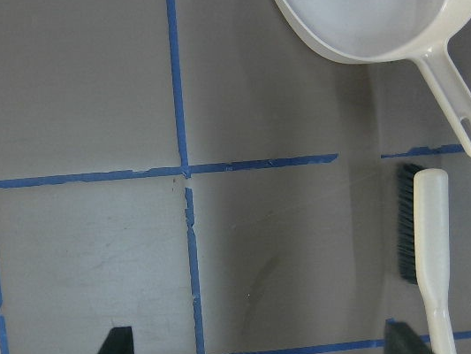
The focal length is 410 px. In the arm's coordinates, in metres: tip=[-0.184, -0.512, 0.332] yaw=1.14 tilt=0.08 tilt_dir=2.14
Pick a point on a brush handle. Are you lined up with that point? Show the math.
Brush handle: at (430, 181)
Where the gripper would land: (225, 222)
Offset right in the picture ≈ 0.226 m
Offset up in the picture ≈ 0.047 m
Picture right, in the arm's axes = (cos(yaw), sin(yaw)) = (cos(1.14), sin(1.14)) = (0.418, 0.909)
Picture up, in the arm's axes = (-sin(yaw), cos(yaw)) = (-0.909, 0.418)
Move = offset right * picture right + offset up * picture up = 0.226 * (0.418, 0.909) + 0.047 * (-0.909, 0.418) = (0.052, 0.225) m
Goal = tip + move = (-0.184, -0.512) + (0.052, 0.225) = (-0.132, -0.287) m
Distance to move = sqrt(0.052^2 + 0.225^2) = 0.231 m
Lined up (within 0.02 m)? 0.231 >= 0.02, so no
